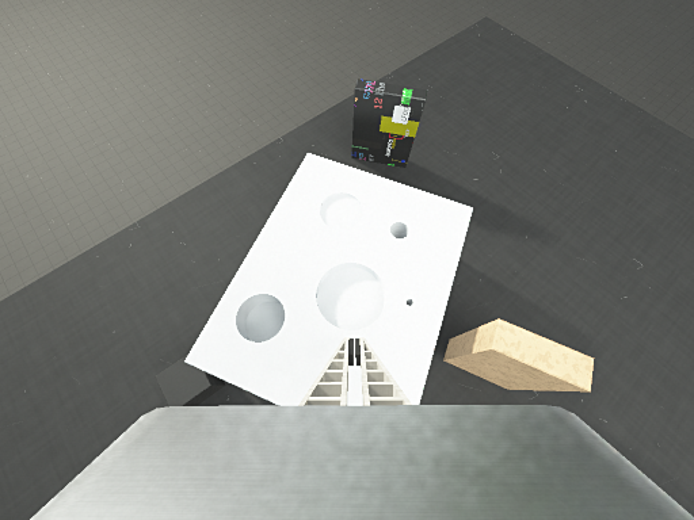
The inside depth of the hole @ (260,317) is 2 cm.
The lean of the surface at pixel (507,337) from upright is 90°.
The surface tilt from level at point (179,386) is 0°.
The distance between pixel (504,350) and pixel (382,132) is 23 cm.
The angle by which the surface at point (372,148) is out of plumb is 0°.
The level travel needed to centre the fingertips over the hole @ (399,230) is 9 cm.
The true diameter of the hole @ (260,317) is 3 cm.
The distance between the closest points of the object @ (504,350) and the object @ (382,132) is 19 cm.
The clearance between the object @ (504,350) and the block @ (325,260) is 3 cm.
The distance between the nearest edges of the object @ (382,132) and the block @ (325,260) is 7 cm.
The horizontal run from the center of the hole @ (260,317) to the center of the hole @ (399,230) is 11 cm.
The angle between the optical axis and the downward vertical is 23°.
